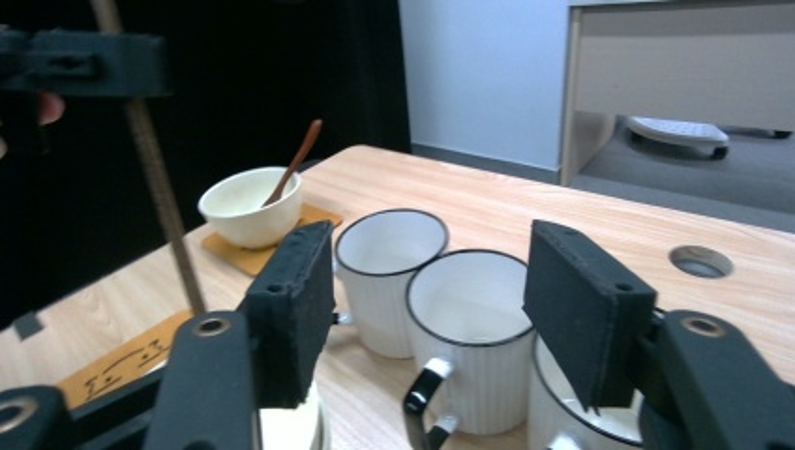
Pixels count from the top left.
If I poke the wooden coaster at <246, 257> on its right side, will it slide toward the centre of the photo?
No.
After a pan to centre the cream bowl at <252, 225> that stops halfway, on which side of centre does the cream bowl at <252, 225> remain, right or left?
Left.
